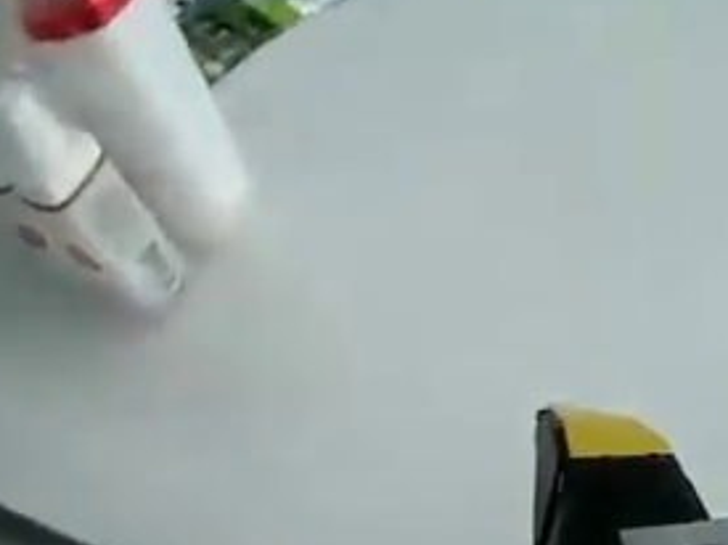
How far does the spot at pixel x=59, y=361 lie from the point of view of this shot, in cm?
22.1

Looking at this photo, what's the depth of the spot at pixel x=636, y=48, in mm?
261

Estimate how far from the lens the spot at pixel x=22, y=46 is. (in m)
0.151

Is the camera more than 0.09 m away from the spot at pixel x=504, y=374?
Yes.

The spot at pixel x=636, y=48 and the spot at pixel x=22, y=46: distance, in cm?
29.1

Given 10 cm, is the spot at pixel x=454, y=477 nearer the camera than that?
No.

